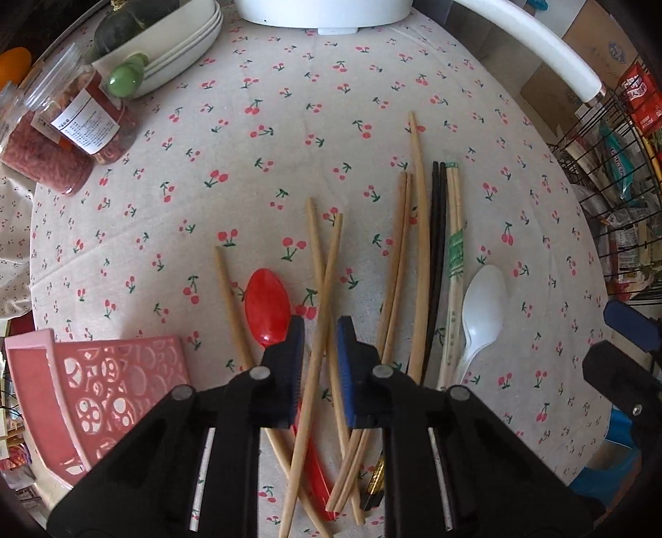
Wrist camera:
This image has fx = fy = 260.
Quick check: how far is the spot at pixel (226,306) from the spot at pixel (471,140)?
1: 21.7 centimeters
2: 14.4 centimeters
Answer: 1
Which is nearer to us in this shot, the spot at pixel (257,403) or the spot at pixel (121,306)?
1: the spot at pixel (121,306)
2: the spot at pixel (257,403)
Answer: 2
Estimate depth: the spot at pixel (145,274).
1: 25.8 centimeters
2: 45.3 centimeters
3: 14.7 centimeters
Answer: 3
